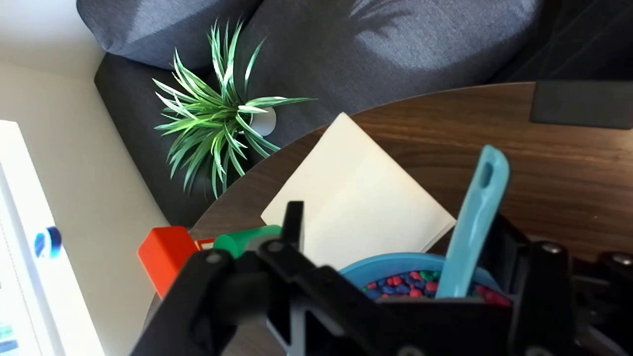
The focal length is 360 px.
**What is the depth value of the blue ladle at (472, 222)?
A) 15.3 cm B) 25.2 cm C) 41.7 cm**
A

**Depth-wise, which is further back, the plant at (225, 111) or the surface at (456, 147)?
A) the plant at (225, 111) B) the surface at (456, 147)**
A

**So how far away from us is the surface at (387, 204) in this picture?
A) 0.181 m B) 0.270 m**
B

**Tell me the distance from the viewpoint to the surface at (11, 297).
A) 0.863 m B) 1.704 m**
A

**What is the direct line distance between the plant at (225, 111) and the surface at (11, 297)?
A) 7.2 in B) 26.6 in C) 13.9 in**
B

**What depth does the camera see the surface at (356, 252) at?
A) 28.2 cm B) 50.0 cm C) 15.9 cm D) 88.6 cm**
A

